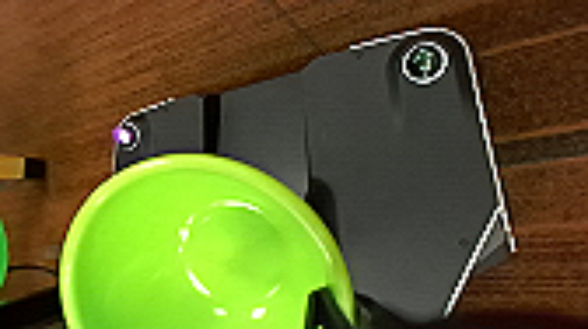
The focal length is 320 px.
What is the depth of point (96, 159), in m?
1.016
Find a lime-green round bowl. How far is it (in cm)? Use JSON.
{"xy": [215, 260], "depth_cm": 16.6}
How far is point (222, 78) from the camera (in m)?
0.745
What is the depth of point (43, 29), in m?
1.115
